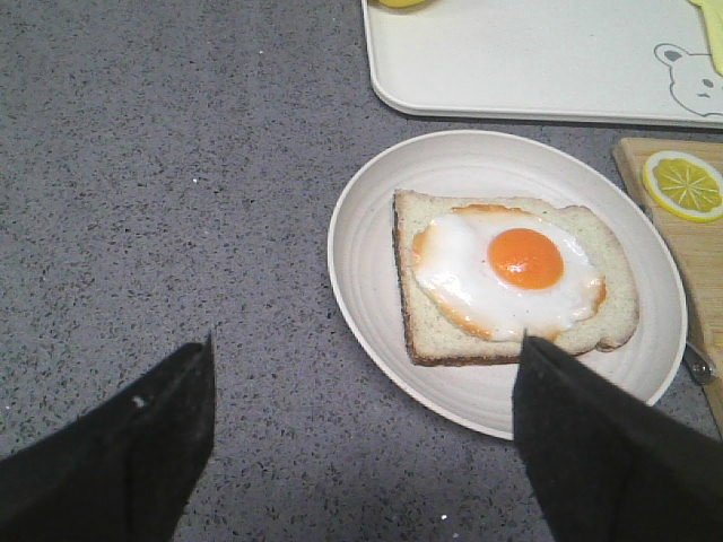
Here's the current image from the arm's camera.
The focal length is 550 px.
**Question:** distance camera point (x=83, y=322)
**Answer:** approx. 282 millimeters

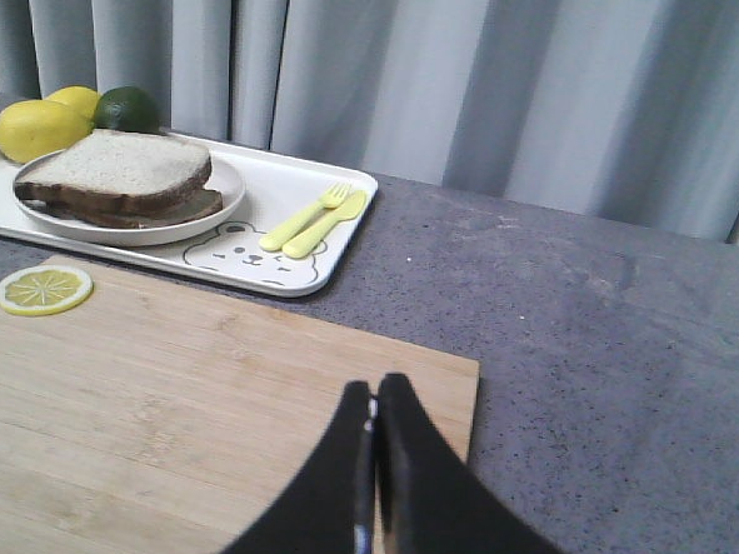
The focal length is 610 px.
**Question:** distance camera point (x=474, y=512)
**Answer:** approx. 71 millimeters

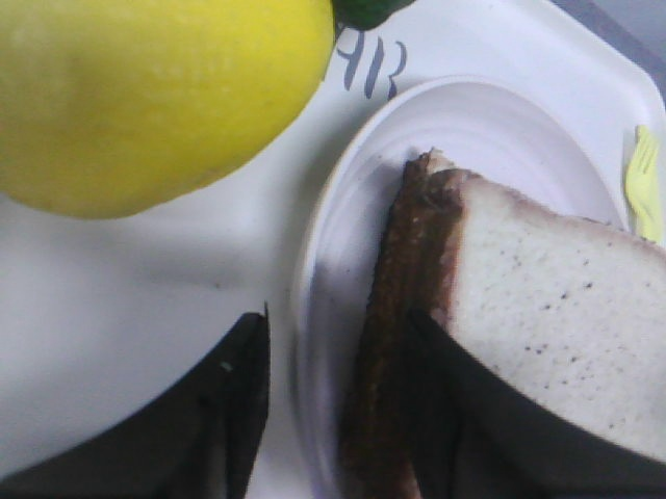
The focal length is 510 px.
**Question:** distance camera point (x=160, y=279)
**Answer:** approx. 136 millimeters

